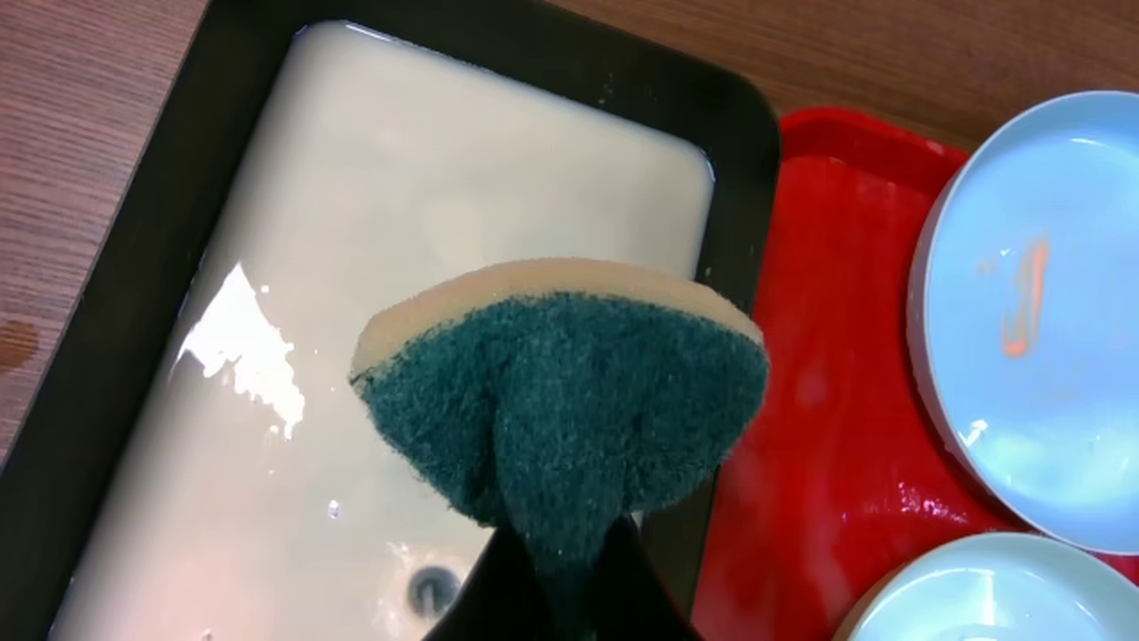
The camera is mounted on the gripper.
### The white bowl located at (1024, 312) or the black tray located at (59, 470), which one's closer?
The black tray.

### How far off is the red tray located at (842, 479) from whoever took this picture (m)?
Roughly 0.228 meters.

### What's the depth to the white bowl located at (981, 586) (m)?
Roughly 0.227 meters.

